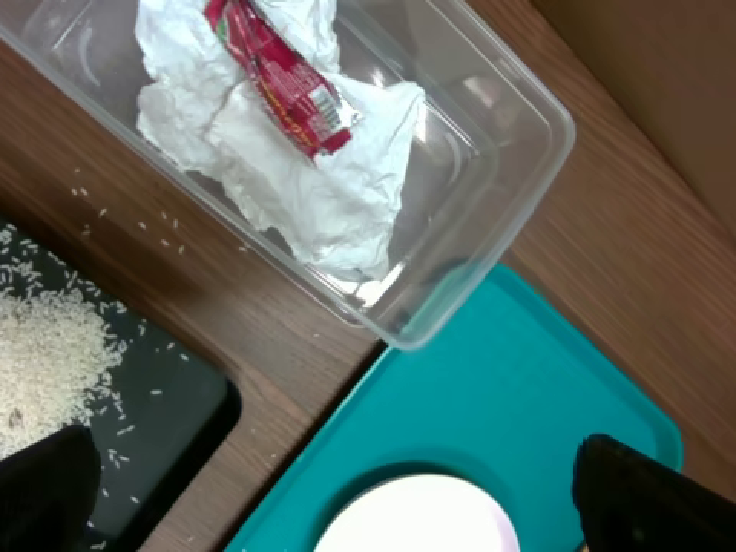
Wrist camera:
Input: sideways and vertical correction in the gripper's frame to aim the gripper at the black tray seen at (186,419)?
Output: Left: 11.6 centimeters / down: 19.0 centimeters.
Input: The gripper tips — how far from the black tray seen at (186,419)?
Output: Around 31.2 centimeters.
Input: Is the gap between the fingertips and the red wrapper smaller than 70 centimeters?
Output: Yes.
